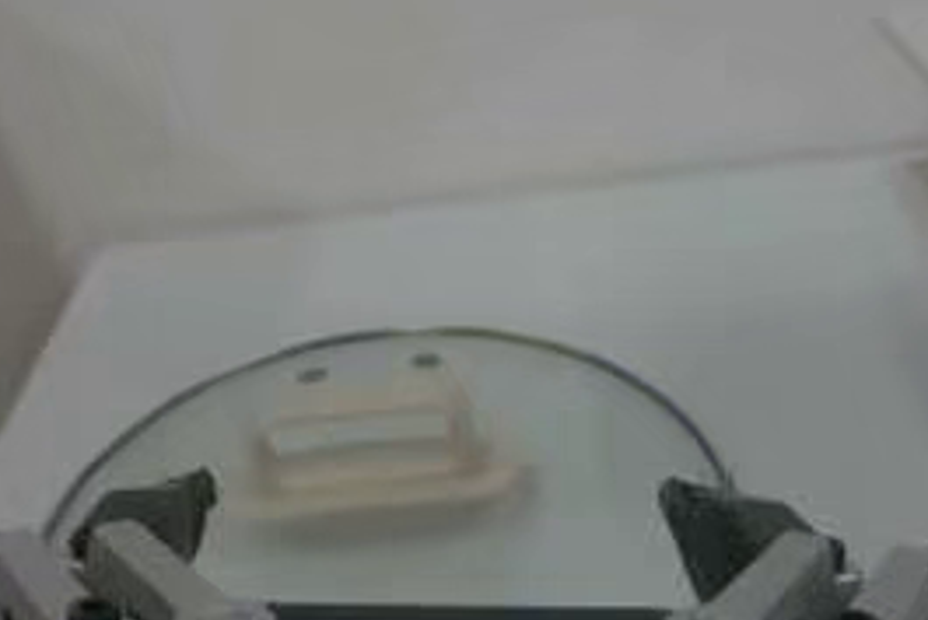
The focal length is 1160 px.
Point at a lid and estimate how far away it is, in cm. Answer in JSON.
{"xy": [442, 464], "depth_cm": 42.9}
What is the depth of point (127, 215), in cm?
72.2
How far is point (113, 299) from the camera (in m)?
0.66
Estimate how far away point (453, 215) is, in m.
0.68
